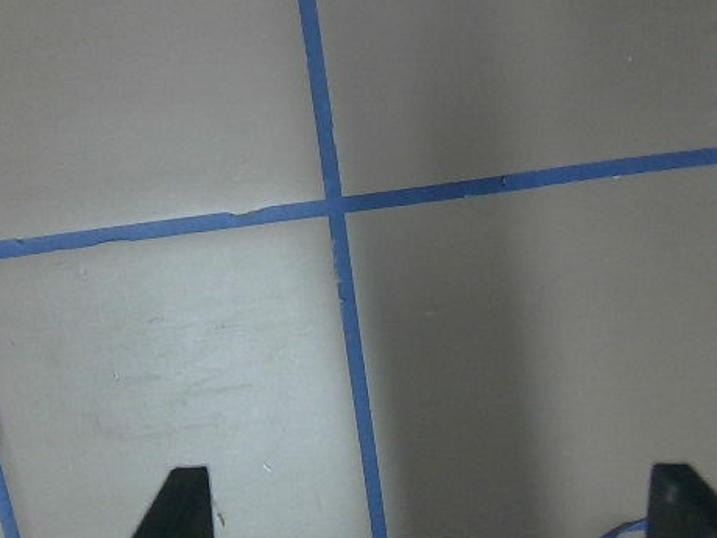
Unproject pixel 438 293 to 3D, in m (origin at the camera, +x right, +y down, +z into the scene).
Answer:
(0.049, 0.015, 0.441)

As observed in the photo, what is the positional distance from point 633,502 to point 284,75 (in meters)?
0.348

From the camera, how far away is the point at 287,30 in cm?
41.2

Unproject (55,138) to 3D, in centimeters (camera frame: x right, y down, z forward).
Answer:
(-17.2, -7.4, 42.2)

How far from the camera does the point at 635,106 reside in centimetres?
42.1

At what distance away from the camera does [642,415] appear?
458mm

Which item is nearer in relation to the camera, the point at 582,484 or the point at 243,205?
the point at 243,205

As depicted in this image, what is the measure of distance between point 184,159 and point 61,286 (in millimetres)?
107

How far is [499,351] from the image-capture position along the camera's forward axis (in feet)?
1.472

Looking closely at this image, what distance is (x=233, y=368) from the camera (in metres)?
0.449

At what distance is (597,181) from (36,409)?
36.8 centimetres

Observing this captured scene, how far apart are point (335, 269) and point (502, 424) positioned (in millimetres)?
146

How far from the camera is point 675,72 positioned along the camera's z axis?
0.418 m

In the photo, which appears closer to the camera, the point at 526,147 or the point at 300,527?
the point at 526,147

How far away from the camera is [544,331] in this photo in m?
0.446

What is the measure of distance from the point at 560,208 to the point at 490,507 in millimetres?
199

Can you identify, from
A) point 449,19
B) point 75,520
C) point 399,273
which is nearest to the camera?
point 449,19

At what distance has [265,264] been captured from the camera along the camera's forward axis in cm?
43.7

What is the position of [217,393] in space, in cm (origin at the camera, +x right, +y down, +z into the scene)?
(-8.8, 7.8, 45.3)

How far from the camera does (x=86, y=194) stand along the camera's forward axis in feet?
1.405

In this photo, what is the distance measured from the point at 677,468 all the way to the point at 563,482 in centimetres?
35.4

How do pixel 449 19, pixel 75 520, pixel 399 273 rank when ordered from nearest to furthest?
pixel 449 19, pixel 399 273, pixel 75 520

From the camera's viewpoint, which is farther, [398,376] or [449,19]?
[398,376]
